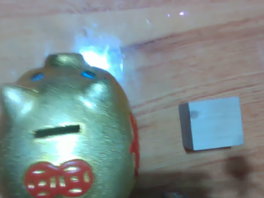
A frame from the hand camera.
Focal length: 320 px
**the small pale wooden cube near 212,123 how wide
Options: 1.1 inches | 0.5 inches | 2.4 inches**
2.4 inches

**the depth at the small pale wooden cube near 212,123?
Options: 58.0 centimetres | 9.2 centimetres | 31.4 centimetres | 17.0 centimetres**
31.4 centimetres

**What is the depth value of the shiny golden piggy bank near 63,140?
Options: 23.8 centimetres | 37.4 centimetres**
23.8 centimetres

